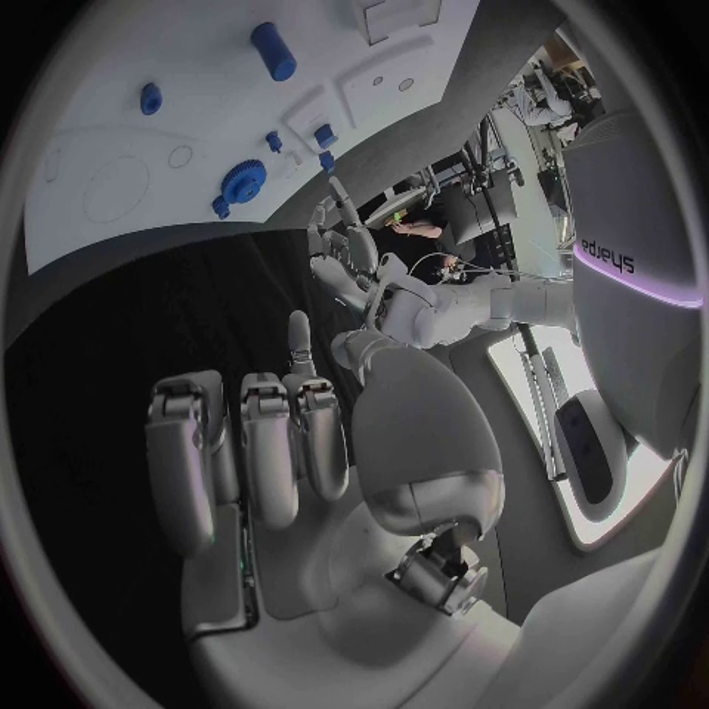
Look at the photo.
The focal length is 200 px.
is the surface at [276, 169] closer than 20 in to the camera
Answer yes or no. Yes.
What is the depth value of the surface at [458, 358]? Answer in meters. Roughly 2.476 m.
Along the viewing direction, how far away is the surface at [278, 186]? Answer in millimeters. Roughly 268 mm.
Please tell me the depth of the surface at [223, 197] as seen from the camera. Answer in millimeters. Roughly 186 mm.
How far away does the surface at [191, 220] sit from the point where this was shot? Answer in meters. Roughly 0.187 m.
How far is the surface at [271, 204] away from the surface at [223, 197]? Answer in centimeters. Roughly 13.5 cm.
